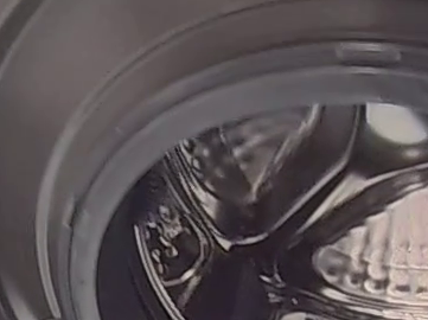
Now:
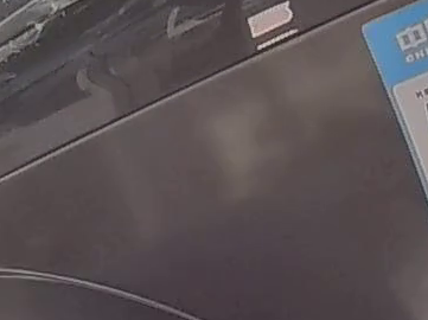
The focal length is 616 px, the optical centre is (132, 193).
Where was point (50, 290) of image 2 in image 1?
out of view
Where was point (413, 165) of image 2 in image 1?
out of view
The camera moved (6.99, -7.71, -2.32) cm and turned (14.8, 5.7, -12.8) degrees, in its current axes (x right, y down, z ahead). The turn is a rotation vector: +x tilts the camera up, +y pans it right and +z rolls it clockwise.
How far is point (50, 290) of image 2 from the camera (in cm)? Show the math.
Match in image 1: out of view, so can't triangulate
Depth by eye ≈ 22.7 cm
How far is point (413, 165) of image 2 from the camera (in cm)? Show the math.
Match in image 1: out of view, so can't triangulate
Depth by eye ≈ 15.9 cm
